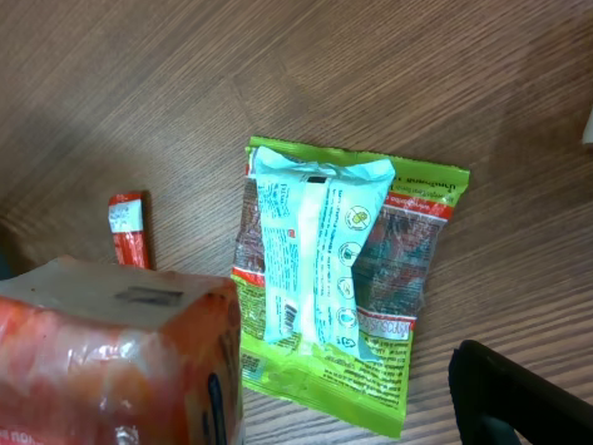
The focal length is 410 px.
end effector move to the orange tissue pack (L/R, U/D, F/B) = 0.02 m left; 0.03 m up; 0.02 m back
